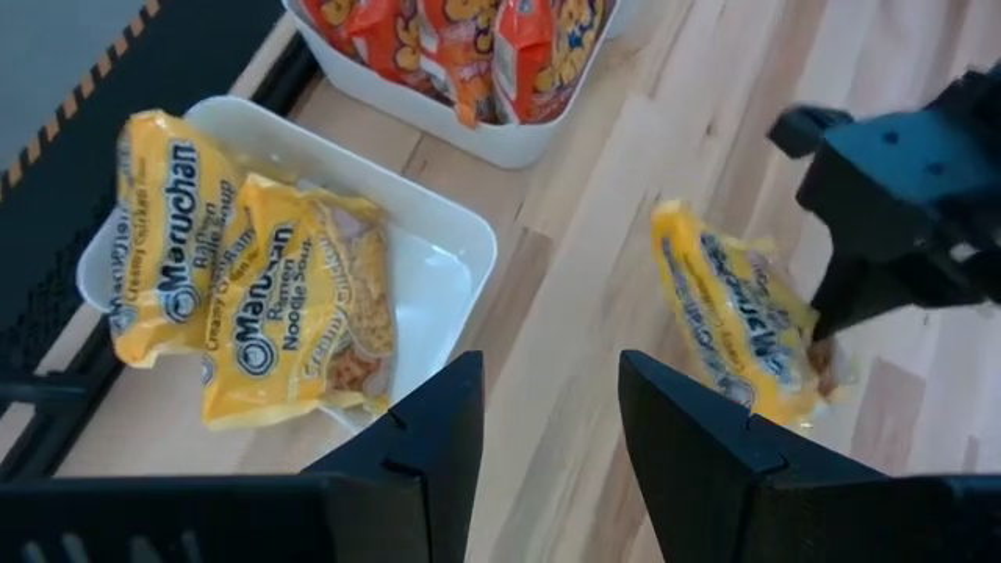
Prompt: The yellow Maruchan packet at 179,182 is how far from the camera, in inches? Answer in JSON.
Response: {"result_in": 10.1}

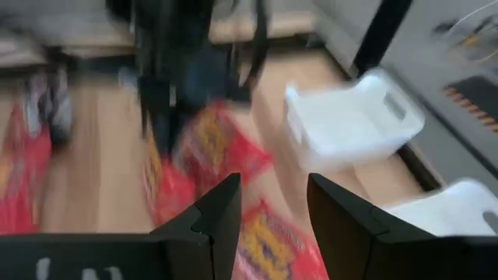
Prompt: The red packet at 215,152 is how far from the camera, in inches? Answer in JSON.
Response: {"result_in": 14.1}

